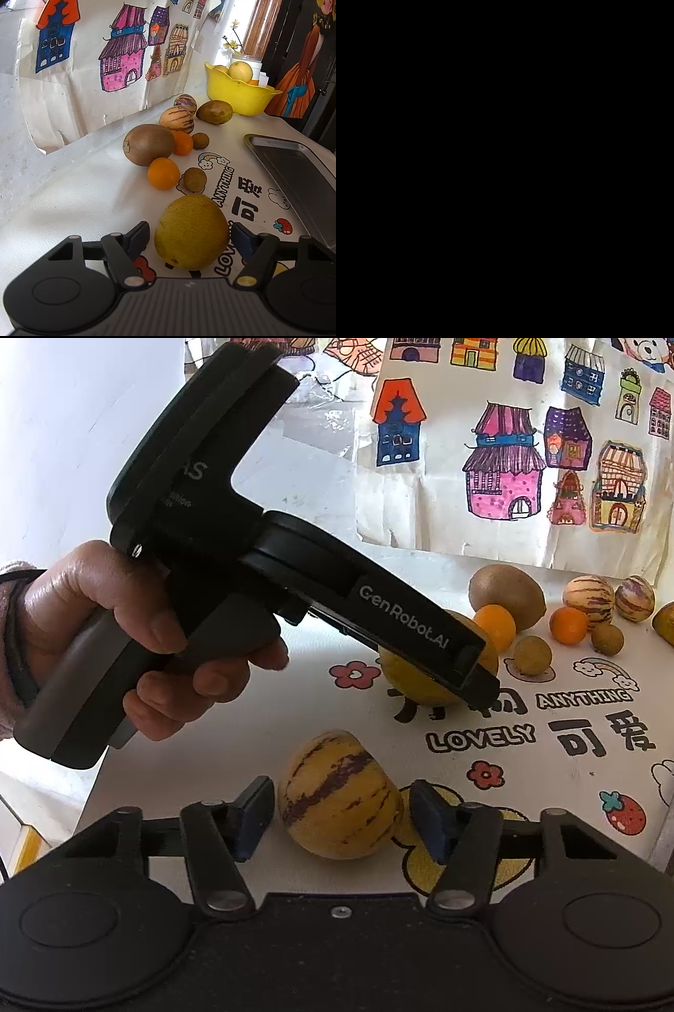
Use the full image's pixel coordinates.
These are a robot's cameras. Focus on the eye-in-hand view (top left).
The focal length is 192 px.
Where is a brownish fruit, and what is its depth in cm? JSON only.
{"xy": [215, 112], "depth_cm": 36.3}
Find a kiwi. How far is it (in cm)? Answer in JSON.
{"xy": [149, 144], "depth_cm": 19.9}
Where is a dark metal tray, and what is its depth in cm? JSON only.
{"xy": [310, 191], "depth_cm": 29.3}
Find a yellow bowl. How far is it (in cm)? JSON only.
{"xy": [237, 97], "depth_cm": 42.2}
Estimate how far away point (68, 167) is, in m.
0.190
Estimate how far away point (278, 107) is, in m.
0.930
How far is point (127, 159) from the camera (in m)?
0.232
